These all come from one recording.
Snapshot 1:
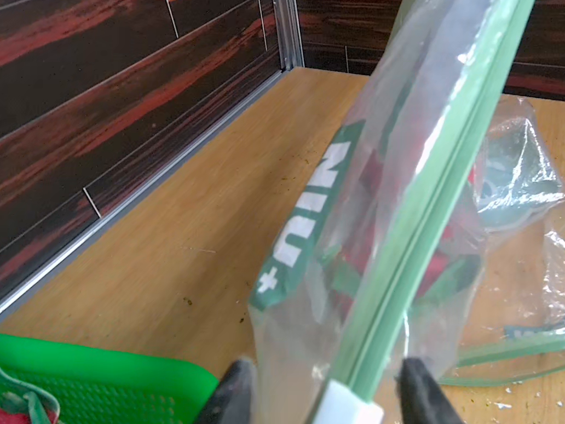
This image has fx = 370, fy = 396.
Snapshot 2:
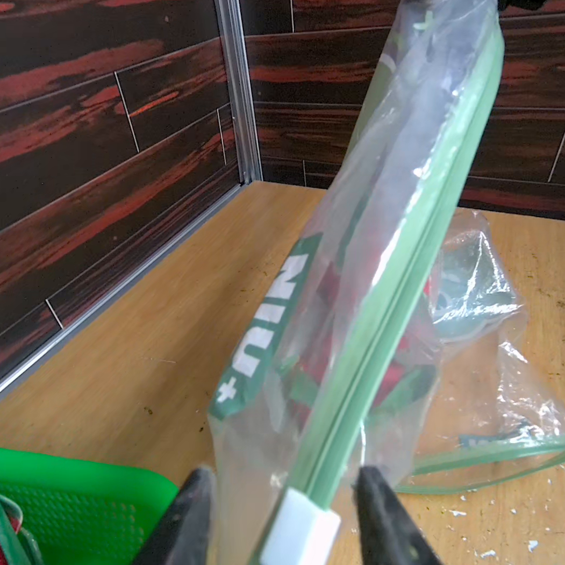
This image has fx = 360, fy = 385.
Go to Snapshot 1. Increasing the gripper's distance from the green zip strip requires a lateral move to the left.
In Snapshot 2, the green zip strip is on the right.
